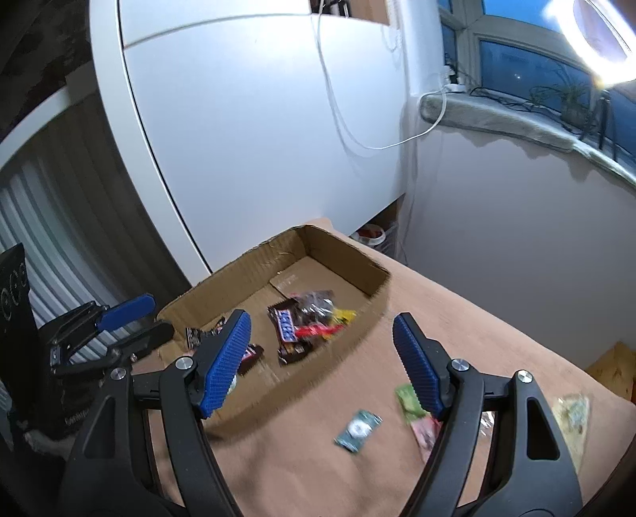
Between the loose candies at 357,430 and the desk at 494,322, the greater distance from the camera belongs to the desk.
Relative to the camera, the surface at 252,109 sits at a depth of 12.3in.
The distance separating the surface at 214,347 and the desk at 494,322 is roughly 12.6in.
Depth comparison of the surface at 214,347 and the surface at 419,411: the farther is the surface at 419,411.
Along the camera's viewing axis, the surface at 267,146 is 14.2in out.
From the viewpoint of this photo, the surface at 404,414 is 7.8in away.
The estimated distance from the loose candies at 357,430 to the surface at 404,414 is 2.0in.
